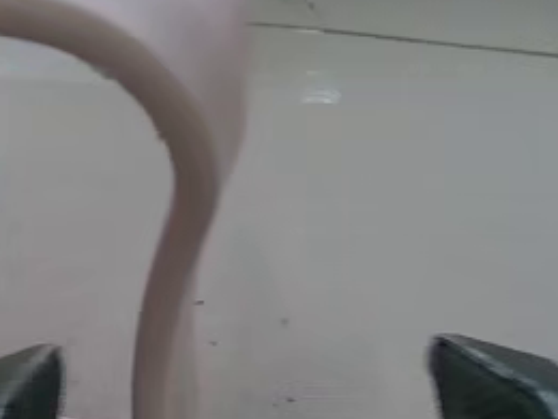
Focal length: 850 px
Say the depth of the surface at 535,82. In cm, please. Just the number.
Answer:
22.5
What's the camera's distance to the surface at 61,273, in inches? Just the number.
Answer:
6.0
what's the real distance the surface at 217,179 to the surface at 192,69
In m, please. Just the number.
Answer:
0.013
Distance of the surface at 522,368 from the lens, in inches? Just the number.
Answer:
3.4
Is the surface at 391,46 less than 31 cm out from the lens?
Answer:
yes
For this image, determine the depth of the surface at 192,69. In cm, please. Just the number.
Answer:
6.3
